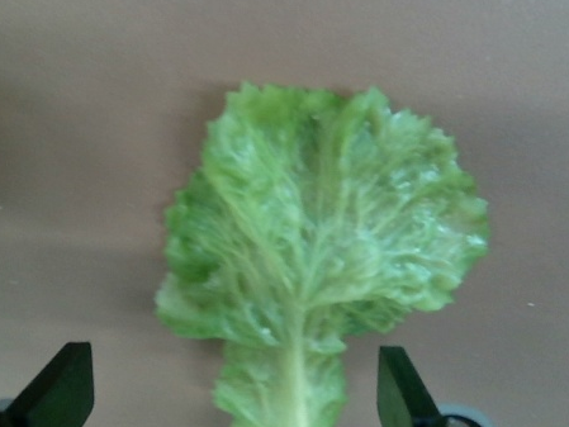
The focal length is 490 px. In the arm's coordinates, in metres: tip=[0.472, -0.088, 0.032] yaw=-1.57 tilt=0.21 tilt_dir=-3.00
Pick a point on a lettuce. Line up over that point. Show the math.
Lettuce: pixel (328, 217)
Where the gripper would land: (240, 324)
Error right in the picture: about 0.031 m
Error up in the picture: about 0.042 m
Picture right, in the arm's axes = (cos(yaw), sin(yaw)) = (cos(-1.57), sin(-1.57)) = (0.001, -1.000)
Picture up, in the arm's axes = (-sin(yaw), cos(yaw)) = (1.000, 0.001)
Move = error right * picture right + error up * picture up = 0.031 * (0.001, -1.000) + 0.042 * (1.000, 0.001) = (0.042, -0.031) m
Goal = tip + move = (0.472, -0.088) + (0.042, -0.031) = (0.514, -0.119) m
Distance to move = sqrt(0.042^2 + (-0.031)^2) = 0.052 m
Lined up before the move (within 0.02 m)? 0.052 >= 0.02, so no
